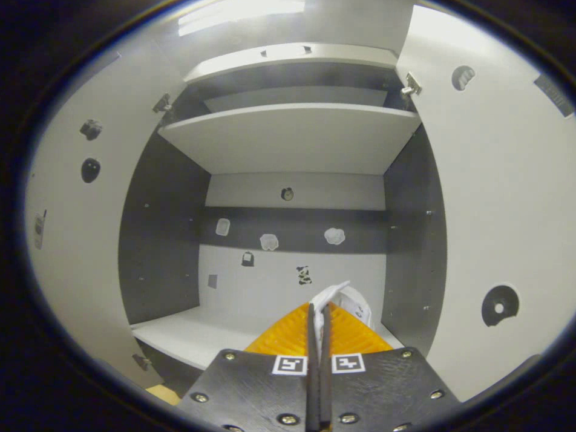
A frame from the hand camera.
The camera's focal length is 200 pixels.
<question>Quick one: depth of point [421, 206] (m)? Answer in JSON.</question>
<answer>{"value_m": 0.248}</answer>
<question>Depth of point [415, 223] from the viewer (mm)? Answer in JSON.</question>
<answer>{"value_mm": 269}</answer>
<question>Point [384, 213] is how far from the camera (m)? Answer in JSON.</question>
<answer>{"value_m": 0.458}</answer>
